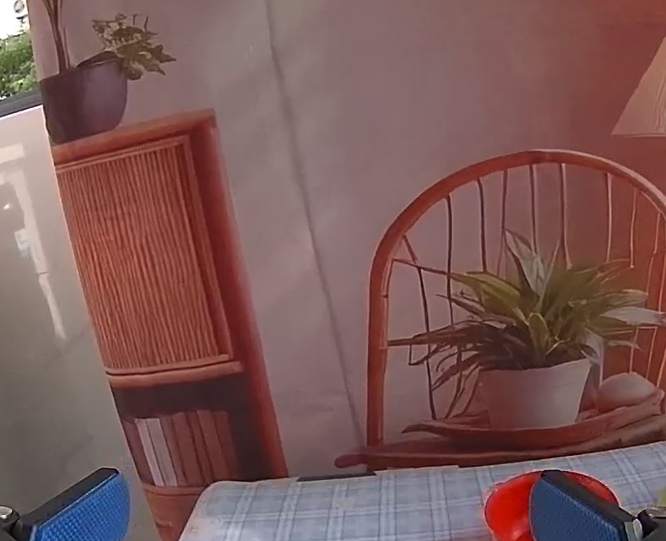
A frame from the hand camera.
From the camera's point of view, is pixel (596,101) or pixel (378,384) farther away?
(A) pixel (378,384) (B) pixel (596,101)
(A)

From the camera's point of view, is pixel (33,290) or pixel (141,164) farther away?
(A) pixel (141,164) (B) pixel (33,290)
(B)

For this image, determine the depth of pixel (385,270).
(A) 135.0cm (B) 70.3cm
(B)

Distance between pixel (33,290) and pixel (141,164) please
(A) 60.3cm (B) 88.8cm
(A)

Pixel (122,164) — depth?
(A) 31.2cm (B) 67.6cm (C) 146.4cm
(B)

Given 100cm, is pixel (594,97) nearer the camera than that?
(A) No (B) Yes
(B)

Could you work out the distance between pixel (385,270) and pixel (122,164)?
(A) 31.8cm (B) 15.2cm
(A)

